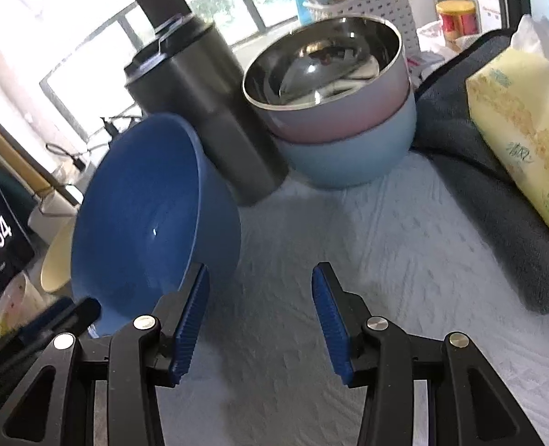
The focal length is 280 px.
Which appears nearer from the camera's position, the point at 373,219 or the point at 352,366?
the point at 352,366

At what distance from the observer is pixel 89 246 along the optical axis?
0.615ft

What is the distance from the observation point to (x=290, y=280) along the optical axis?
0.197m

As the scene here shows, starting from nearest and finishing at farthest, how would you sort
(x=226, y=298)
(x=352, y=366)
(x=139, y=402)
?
1. (x=139, y=402)
2. (x=352, y=366)
3. (x=226, y=298)

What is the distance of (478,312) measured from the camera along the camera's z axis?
125 millimetres

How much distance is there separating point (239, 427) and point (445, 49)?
0.420 metres

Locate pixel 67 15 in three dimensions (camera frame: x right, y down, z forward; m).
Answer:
(-1.331, -1.299, 1.082)

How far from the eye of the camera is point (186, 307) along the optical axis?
87mm

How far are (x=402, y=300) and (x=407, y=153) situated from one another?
0.124 m

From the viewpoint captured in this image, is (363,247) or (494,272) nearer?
(494,272)

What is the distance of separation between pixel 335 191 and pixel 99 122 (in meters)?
2.101

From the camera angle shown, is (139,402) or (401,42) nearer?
(139,402)

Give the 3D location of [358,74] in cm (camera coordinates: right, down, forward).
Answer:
(5.9, -10.0, 16.9)

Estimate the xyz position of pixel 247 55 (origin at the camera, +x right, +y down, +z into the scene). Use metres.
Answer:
(-0.155, -1.010, 1.503)

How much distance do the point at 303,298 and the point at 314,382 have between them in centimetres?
5.7

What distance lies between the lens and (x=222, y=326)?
0.641 ft

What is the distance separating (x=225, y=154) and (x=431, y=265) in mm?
169

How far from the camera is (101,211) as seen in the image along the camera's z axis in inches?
7.70

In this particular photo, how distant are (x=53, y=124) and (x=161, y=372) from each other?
2138 mm

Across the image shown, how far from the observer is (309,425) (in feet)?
0.430

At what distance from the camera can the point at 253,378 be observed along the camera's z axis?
16.3 centimetres

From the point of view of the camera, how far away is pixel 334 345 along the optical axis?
0.276 feet

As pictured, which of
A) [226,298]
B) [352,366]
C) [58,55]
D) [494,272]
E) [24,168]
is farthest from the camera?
[58,55]
